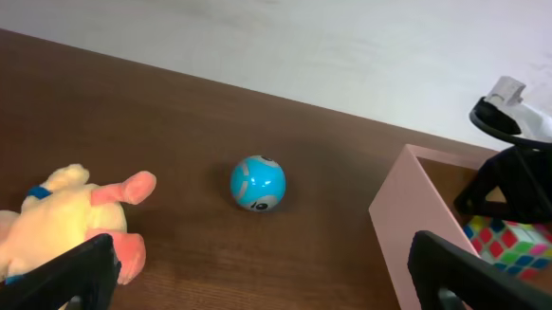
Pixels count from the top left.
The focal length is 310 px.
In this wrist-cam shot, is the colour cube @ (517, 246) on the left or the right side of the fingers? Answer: Right.
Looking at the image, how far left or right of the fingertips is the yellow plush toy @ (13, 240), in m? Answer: 0.179 meters left, approximately.
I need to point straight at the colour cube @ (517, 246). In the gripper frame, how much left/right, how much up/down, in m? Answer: Move the gripper 0.251 meters right and 0.158 meters down.
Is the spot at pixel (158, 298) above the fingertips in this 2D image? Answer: No.
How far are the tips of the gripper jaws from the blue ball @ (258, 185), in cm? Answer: 21.5 centimeters in a straight line.
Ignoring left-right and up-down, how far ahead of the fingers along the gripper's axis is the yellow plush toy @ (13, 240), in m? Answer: Approx. 0.092 meters.
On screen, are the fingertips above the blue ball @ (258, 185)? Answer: No.
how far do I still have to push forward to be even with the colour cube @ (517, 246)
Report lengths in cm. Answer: It's 15.7 centimeters.
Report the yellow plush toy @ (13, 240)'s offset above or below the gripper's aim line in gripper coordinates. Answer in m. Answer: It's 0.087 meters down.
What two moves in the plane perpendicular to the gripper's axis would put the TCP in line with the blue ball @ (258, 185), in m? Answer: The in-plane displacement from the gripper axis to the blue ball @ (258, 185) amounts to 0.008 meters left and 0.105 meters down.
